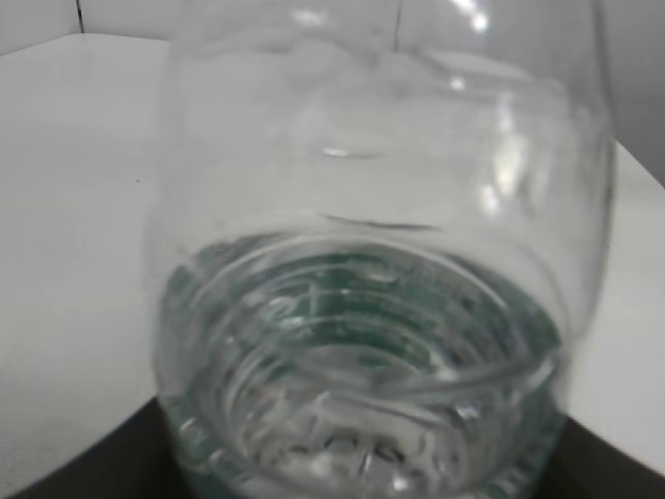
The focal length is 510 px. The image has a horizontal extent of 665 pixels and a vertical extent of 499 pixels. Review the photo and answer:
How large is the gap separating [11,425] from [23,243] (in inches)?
4.63

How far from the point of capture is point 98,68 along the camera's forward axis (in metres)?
0.550

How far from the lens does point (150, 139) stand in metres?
0.388

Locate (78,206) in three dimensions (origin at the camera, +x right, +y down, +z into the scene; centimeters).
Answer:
(-14.4, -1.5, 29.2)

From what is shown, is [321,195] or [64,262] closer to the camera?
[64,262]

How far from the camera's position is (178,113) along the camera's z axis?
16.95 inches

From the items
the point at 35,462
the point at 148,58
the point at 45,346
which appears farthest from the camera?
the point at 148,58

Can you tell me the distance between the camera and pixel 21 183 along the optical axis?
31.1cm

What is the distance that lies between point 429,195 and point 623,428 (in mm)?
184

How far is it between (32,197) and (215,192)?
102 millimetres

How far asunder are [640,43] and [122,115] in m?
0.539

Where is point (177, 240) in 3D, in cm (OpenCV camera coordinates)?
(-8.1, 0.4, 26.6)

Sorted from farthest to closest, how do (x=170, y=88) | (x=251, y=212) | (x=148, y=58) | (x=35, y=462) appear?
1. (x=148, y=58)
2. (x=170, y=88)
3. (x=251, y=212)
4. (x=35, y=462)

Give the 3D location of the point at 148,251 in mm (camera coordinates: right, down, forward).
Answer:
(-95, 10, 263)

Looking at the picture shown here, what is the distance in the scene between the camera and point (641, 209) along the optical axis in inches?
13.45

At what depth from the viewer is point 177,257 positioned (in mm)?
252

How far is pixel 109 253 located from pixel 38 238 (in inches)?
1.55

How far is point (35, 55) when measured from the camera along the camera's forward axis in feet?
1.899

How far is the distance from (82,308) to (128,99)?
0.998 ft

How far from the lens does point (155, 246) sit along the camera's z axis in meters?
0.267

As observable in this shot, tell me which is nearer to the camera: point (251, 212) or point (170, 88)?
point (251, 212)

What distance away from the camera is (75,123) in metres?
0.407
